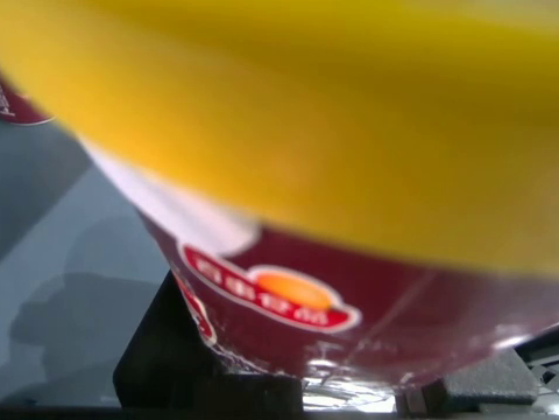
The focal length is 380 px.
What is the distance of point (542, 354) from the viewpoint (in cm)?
28.2

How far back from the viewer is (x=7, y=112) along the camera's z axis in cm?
31.5

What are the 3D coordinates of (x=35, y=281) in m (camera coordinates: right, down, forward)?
(-0.166, 0.049, 0.253)

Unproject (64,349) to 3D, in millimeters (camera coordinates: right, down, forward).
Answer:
(-135, 87, 233)

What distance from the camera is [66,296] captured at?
252 millimetres

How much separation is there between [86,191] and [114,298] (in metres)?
0.10

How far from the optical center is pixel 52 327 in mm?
238

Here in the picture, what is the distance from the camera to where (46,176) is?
30.5cm

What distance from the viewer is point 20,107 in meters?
0.31

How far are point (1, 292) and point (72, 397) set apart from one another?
0.284 ft

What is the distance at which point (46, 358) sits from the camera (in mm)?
227

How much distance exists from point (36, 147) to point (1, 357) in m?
0.18

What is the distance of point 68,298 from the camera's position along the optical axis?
0.826 feet

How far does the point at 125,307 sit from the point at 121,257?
0.132 ft

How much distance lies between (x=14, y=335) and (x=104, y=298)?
0.181 ft

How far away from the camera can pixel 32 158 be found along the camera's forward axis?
31.2 centimetres

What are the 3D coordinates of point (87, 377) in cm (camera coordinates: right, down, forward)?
(-11.7, 10.2, 22.6)

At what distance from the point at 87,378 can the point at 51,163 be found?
7.13 inches
